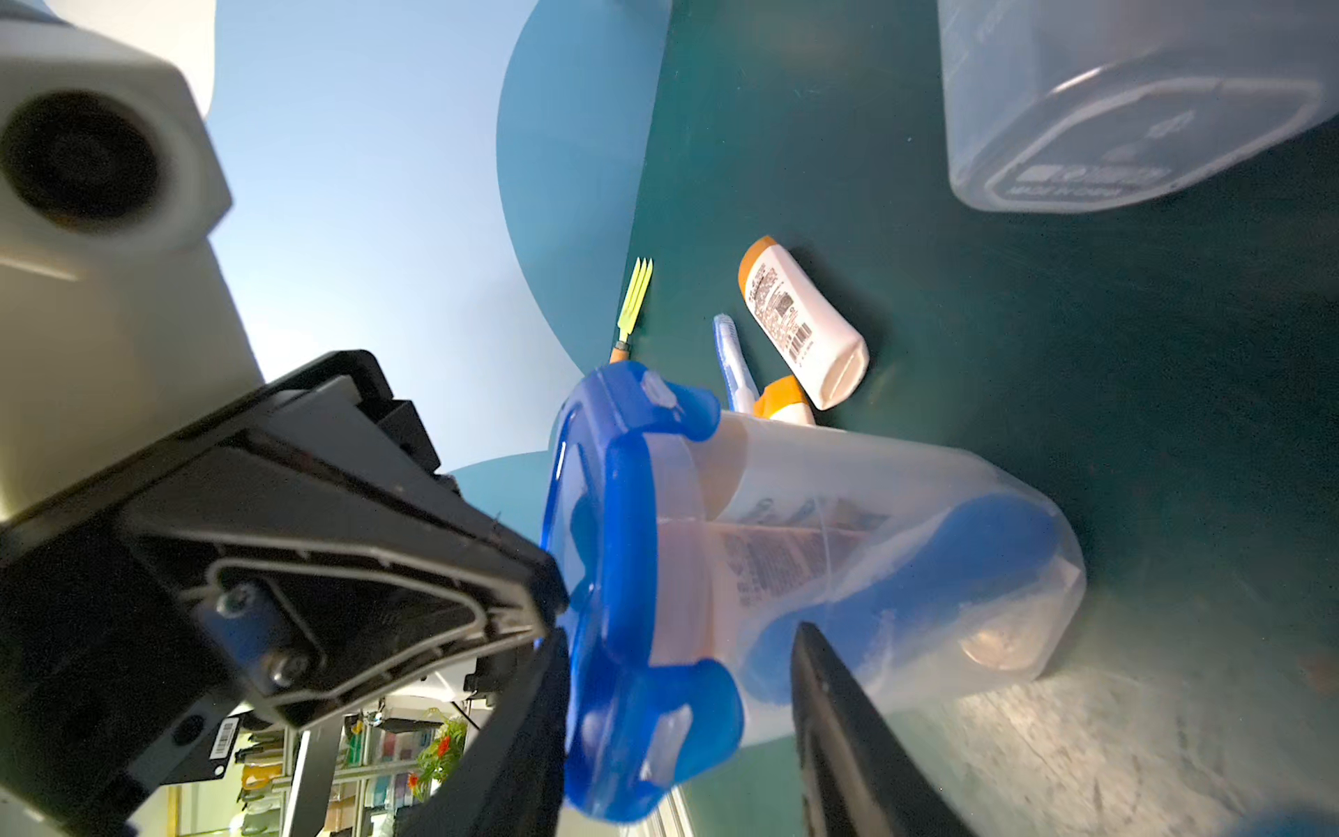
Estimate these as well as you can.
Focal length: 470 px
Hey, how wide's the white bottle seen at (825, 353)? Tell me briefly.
Somewhere near 3.6 centimeters.

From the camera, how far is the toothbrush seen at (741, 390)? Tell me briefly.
Approximately 30.9 centimeters.

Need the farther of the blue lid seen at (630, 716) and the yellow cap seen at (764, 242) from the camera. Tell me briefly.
That would be the yellow cap.

